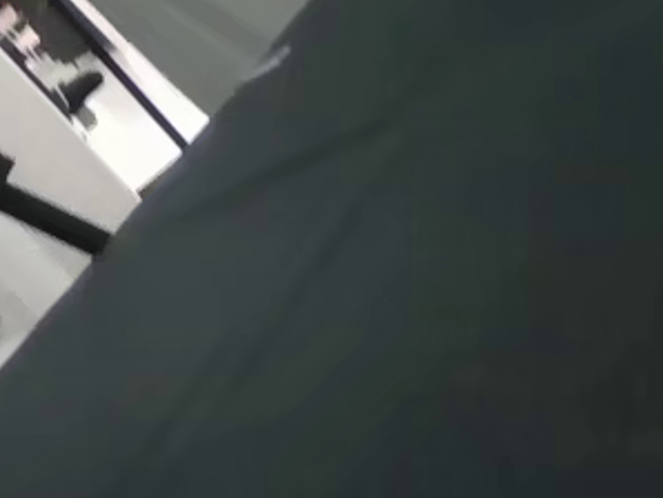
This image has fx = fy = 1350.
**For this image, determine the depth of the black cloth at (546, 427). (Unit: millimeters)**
361

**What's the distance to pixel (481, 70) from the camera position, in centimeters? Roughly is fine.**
62

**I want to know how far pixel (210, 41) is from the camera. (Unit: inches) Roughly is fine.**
84

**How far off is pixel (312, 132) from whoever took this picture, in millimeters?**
713

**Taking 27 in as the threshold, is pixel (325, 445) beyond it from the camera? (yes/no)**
no

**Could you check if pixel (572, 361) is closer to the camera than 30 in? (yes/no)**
yes

